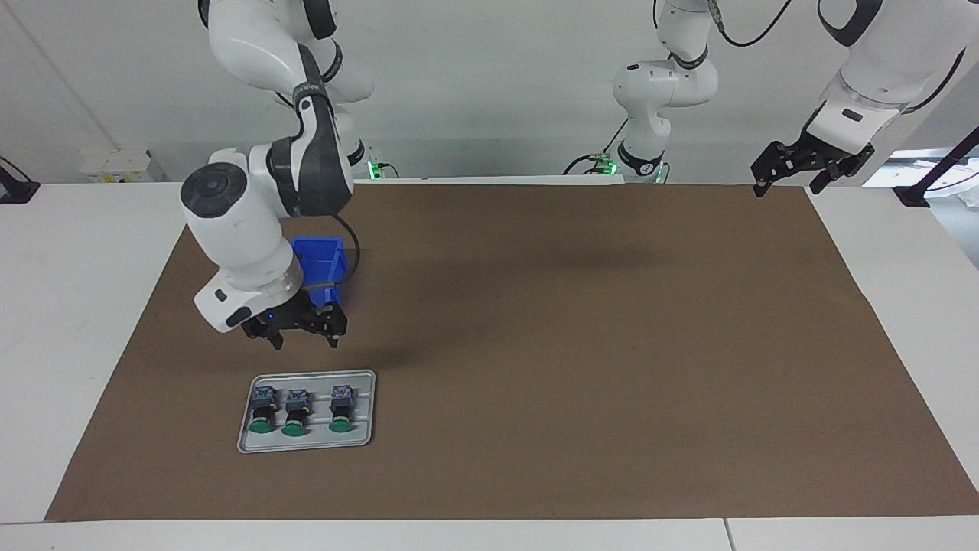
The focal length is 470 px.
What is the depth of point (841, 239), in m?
1.162
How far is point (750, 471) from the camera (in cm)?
83.2
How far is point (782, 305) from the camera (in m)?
1.044
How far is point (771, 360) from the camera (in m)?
0.962
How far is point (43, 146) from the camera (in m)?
1.815
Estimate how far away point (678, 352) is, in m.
0.965
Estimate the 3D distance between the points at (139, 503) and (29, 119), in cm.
172.9
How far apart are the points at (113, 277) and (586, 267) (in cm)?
106.3
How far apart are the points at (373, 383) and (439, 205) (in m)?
0.492
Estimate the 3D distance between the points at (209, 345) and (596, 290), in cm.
82.3
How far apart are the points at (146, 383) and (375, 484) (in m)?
0.499
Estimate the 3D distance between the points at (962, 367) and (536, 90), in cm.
140.2
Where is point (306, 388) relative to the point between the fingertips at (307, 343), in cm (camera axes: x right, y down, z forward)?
-5.3, 10.6, 13.3
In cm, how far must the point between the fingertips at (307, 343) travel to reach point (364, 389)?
18.5
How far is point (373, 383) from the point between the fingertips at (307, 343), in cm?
19.1
